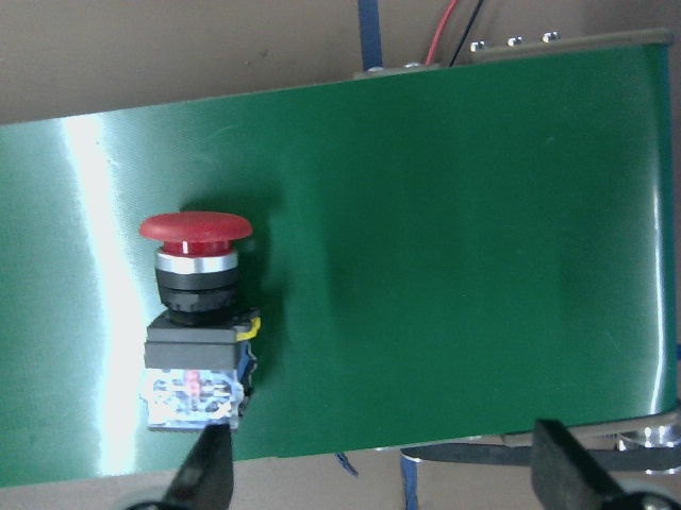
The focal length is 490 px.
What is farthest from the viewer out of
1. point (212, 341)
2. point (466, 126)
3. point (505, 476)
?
point (505, 476)

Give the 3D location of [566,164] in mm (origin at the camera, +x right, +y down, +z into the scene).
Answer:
(86, -34, 193)

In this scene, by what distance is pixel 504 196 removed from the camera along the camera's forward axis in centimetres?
19.5

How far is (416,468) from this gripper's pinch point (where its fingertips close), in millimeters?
150

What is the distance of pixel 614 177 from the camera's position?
0.194m

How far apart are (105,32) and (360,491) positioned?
0.953ft

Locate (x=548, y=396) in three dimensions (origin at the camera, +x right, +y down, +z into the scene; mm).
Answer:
(85, 61, 206)

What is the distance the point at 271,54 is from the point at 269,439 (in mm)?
187

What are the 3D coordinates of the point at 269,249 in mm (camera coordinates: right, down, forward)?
(-31, -1, 198)

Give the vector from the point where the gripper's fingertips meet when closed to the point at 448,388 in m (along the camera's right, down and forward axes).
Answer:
(0.032, -0.003, 0.046)

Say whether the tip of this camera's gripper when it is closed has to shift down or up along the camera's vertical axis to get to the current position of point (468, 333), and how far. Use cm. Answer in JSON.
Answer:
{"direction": "up", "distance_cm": 2.6}

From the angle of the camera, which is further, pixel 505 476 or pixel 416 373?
pixel 505 476

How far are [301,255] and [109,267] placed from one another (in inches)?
3.07

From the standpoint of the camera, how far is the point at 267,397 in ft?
0.678

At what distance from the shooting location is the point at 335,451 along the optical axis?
0.681ft

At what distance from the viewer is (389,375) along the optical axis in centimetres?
20.5

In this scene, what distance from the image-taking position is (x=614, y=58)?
0.187m

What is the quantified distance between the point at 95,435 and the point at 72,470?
0.018m

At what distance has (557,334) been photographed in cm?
20.3

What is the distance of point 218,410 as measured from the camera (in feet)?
0.570

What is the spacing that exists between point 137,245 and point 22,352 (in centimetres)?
6.8

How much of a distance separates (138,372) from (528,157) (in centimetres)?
18.1

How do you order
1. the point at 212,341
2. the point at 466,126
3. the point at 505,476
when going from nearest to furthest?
the point at 212,341
the point at 466,126
the point at 505,476

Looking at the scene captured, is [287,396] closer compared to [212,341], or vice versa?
[212,341]

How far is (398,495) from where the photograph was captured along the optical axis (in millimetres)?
292

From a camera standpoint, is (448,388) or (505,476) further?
(505,476)

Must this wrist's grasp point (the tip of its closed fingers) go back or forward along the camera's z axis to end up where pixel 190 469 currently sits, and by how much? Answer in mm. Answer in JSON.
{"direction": "back", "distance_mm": 42}
